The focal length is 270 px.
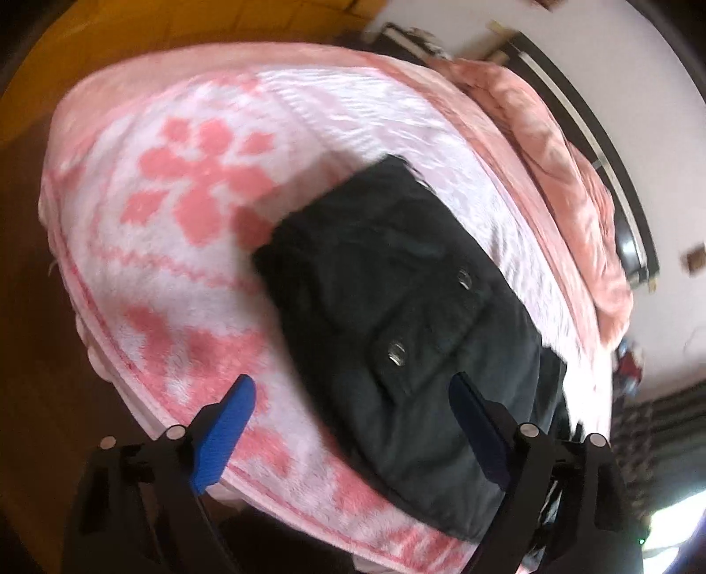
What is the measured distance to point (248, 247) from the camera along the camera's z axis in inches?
6.05

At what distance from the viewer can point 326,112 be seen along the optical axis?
237 millimetres

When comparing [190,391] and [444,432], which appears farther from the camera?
[444,432]

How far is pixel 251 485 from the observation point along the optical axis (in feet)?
0.365

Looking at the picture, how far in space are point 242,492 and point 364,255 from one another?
0.148m

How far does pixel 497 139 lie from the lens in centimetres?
66.6

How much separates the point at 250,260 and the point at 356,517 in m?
0.173

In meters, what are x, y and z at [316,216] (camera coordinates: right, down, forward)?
(-0.020, -0.048, 0.150)

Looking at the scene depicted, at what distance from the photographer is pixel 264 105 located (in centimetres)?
19.6

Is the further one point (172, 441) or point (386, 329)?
point (386, 329)

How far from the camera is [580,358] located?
454mm

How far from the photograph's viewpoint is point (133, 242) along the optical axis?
0.375 ft

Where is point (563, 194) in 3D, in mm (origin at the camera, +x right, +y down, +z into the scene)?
(719, -356, 657)

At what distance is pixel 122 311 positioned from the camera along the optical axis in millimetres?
103

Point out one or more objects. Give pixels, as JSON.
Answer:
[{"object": "rumpled pink quilt", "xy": [568, 167]}]

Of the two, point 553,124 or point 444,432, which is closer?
point 444,432

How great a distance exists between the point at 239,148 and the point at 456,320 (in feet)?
0.655

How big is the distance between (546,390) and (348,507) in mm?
239
